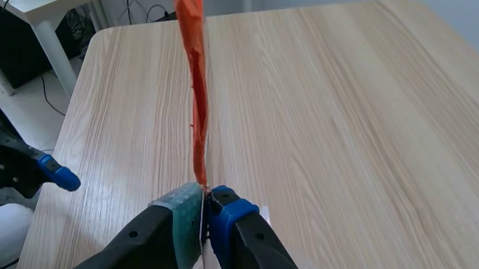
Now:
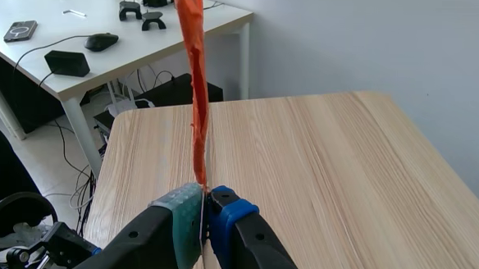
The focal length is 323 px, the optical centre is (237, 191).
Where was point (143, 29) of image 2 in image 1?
out of view
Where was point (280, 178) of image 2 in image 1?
[293, 93]
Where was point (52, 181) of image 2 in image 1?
[44, 137]
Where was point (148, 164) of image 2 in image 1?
[131, 83]
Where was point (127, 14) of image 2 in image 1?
out of view
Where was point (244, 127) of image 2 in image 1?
[246, 41]
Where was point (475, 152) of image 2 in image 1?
out of view
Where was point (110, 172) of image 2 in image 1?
[84, 94]
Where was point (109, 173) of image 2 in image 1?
[83, 94]
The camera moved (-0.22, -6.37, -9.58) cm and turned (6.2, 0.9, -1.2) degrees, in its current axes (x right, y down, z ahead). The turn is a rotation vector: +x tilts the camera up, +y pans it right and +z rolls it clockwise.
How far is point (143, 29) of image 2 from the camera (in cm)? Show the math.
Same point in image 1: out of view, so can't triangulate
Estimated depth ≈ 106.4 cm
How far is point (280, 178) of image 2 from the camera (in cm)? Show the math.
Same point in image 1: (293, 93)
Lens distortion: small
Without the rotation = (293, 93) rotated by (-6.2, -0.9, 1.2) degrees = (288, 131)
Shift in y = 131 - 178 = -47 px
Pixels from centre = 131 - 191 = -60 px
Depth = (focal length * move down - pixels from centre * move ahead) / shift = (323 * (-6.37) - (-60) * (-9.58)) / (-47) = (-2057.51 - 574.8) / (-47) = -2632.31 / (-47) = 56.0 cm
